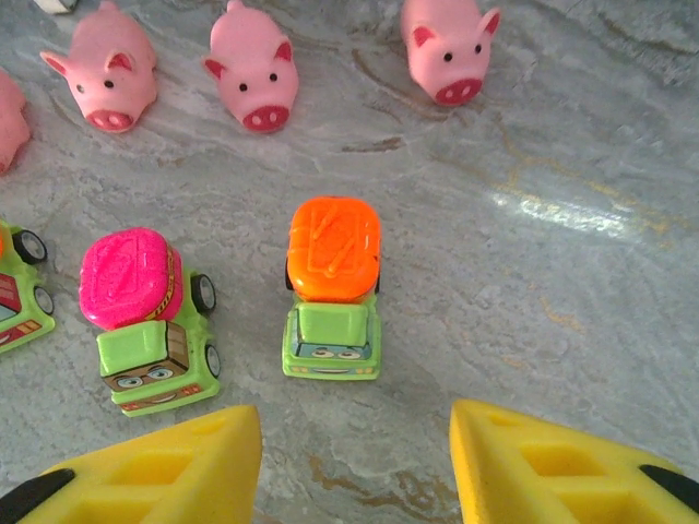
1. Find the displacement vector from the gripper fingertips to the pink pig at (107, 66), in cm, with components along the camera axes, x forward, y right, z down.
(6.2, -9.0, -10.8)
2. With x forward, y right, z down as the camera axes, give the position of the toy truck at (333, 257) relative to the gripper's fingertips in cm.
(1.9, -0.6, -3.7)
